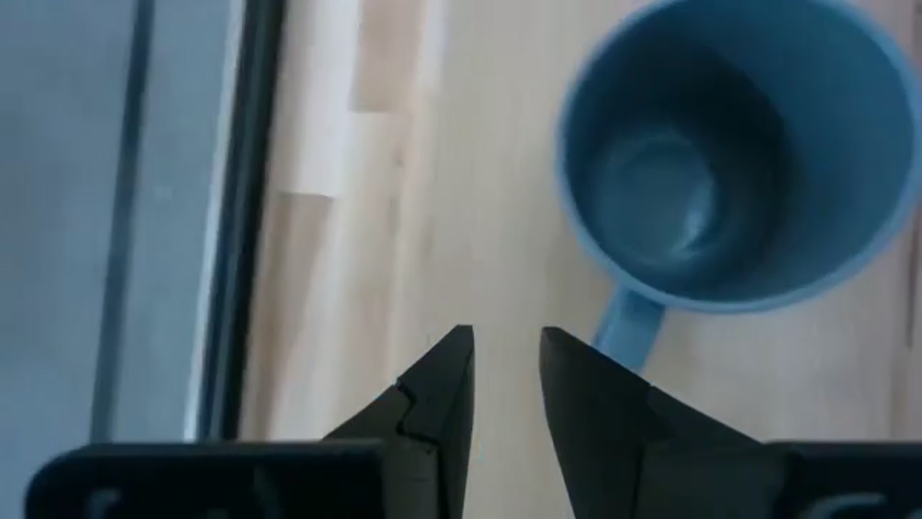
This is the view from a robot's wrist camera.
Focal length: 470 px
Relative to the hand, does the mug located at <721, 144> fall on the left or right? From what I can see, right.
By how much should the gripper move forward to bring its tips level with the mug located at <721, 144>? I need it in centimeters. I'd say 9.7 centimeters.
